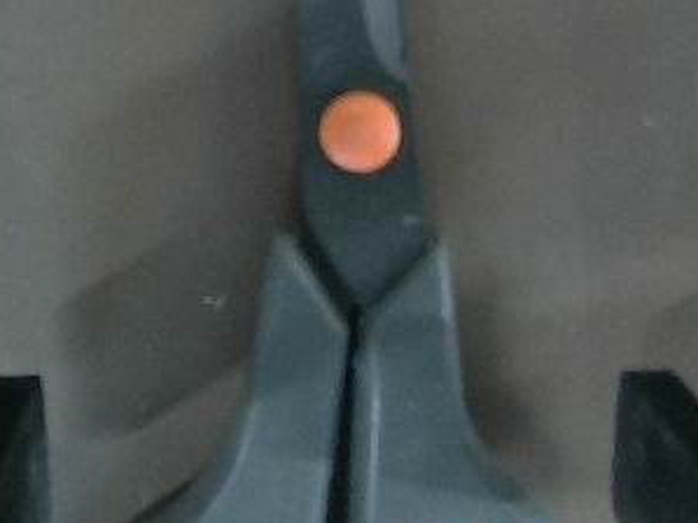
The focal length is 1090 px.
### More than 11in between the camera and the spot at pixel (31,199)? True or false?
false

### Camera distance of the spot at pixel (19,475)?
5.3in from the camera.

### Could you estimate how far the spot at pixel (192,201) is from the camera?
Approximately 5.7in.

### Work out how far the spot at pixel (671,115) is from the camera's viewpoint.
It's about 5.7in away.

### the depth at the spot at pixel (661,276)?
I'd say 6.0in.

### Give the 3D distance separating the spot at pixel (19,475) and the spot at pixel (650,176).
About 3.5in, straight-line.

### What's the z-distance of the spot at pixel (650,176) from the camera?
It's 5.8in away.

